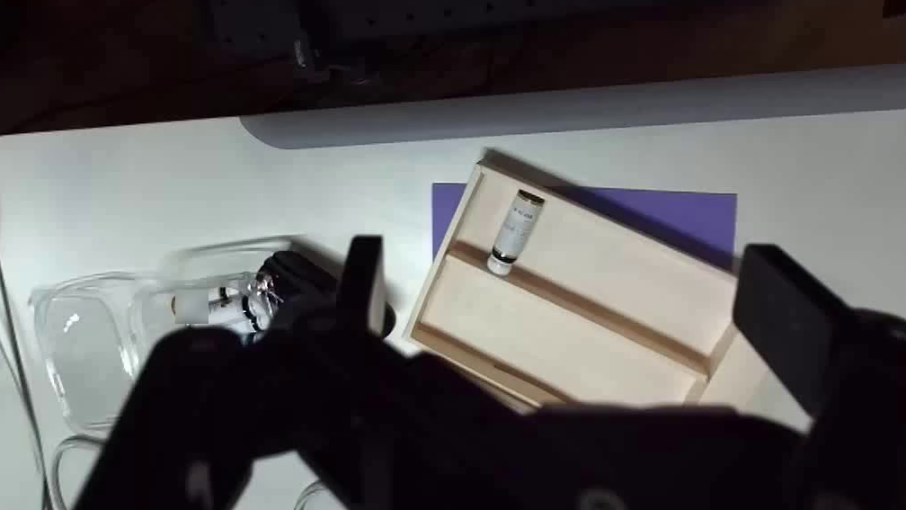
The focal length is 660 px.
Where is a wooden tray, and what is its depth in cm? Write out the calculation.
Pixel: (599, 328)
Edges: (438, 254), (747, 398)
Size in pixels = sqrt((747 - 438)^2 + (398 - 254)^2) = 341 px
True size ≈ 28.9 cm
Depth = focal length * true size / size in pixels = 660 * 28.9 / 341 = 55.9 cm
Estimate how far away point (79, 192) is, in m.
0.68
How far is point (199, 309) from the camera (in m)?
0.65
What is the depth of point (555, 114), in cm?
56.6
